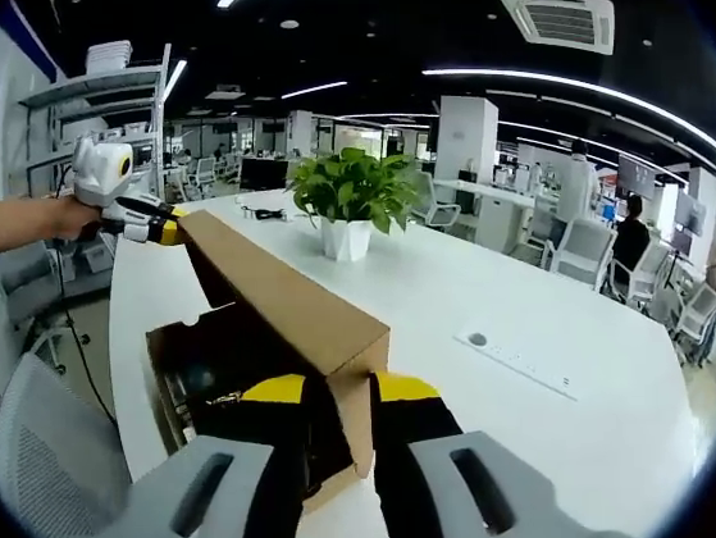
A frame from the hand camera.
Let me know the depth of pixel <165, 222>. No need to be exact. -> 27 cm
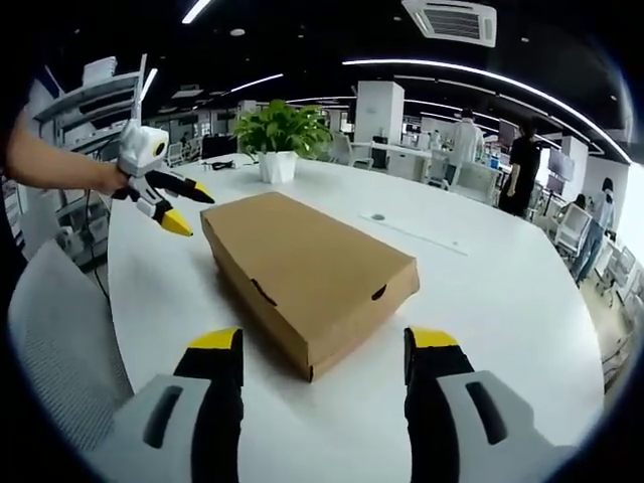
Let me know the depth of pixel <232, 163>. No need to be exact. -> 108 cm
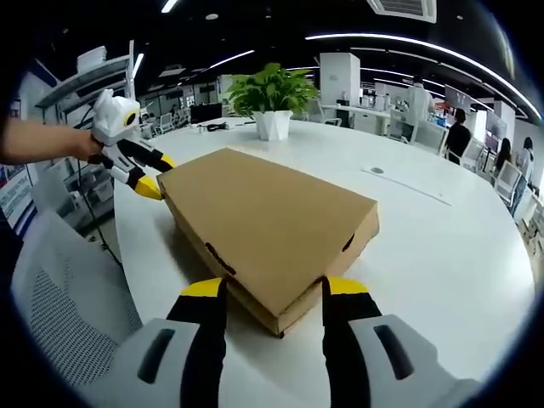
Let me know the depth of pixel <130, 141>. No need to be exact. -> 23 cm
